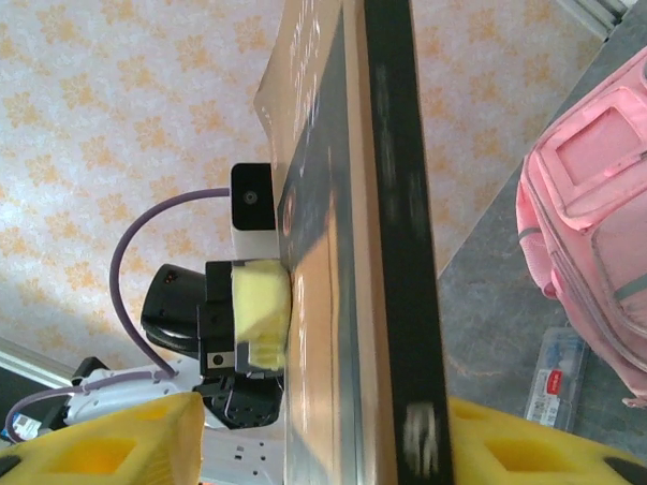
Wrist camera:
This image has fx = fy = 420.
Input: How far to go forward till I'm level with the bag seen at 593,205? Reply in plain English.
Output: The forward offset of the bag seen at 593,205 from the gripper's fingertips along the tool axis is 12.2 inches.
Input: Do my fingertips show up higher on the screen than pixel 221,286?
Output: No.
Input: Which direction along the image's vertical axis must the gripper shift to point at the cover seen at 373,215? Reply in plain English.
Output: In the camera picture, the jaws need to travel toward the cover seen at 373,215 by going up.
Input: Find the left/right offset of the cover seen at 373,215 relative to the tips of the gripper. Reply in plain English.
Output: For the fingers to line up with the cover seen at 373,215, the hand should shift 0.4 inches to the right.
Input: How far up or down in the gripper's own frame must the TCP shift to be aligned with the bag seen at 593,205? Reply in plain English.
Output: The TCP, moving up or down in the gripper frame to center on the bag seen at 593,205, needs to go 2.4 inches down.
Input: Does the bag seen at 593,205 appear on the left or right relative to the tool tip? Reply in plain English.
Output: From the hand's current position, the bag seen at 593,205 is to the right.
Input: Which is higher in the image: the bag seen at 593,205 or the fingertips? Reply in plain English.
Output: In the image, the bag seen at 593,205 appears higher than the fingertips.
